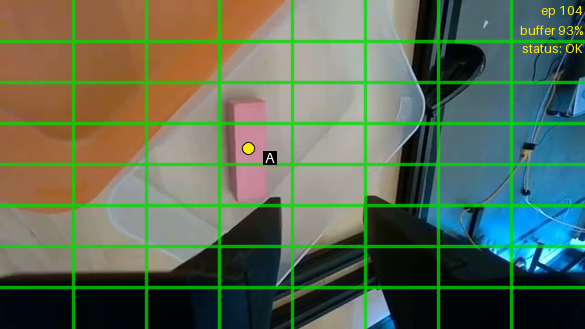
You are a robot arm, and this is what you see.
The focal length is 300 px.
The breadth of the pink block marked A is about 2.8 cm.
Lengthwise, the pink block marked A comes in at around 7.7 cm.
